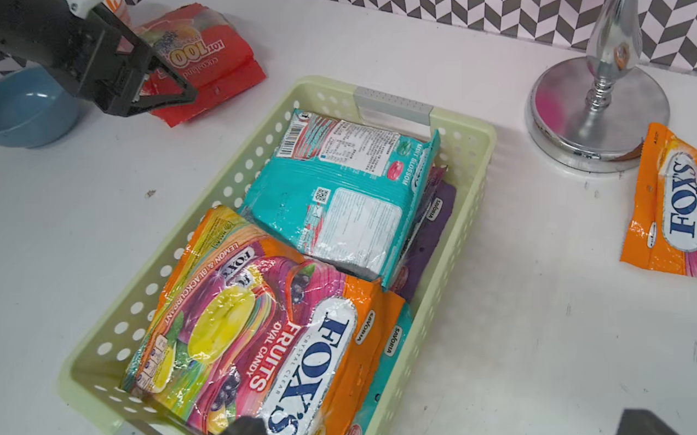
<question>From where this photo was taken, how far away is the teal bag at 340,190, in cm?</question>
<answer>In camera coordinates, the teal bag at 340,190 has a depth of 32.0 centimeters.</answer>
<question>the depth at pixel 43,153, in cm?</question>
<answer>Seen from the camera, pixel 43,153 lies at a depth of 54.2 centimeters.</answer>
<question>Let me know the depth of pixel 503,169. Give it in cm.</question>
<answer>From the lens, pixel 503,169 is about 36.9 centimeters away.</answer>
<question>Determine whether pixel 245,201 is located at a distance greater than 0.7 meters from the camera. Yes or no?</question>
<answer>no</answer>
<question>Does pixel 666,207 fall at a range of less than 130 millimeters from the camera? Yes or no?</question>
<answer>no</answer>
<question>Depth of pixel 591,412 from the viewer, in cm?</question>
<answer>The camera is separated from pixel 591,412 by 24.7 centimeters.</answer>
